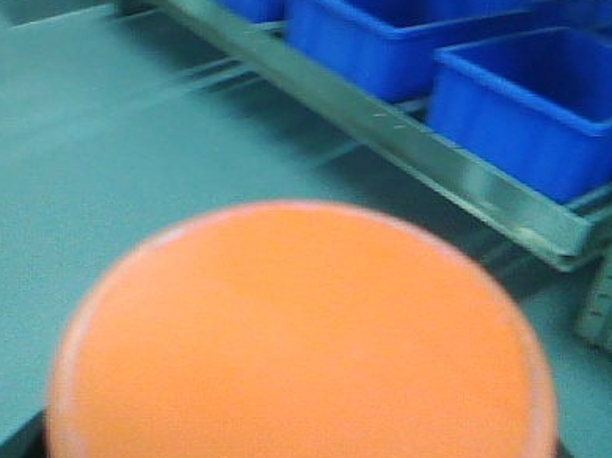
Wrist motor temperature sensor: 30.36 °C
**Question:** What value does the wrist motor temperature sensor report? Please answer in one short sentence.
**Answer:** The wrist motor temperature sensor reports 30.36 °C.

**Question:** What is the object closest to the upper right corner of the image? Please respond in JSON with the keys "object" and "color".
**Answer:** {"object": "bin", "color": "blue"}

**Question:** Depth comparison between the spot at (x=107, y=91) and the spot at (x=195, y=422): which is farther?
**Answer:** the spot at (x=107, y=91)

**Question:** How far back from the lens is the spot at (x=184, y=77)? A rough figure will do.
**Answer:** 8 ft

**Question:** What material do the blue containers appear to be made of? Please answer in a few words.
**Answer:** Apparently plastic

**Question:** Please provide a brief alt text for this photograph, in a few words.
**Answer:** Orange rounded object before blue bins on a rack

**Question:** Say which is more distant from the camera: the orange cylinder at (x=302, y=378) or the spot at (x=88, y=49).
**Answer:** the spot at (x=88, y=49)

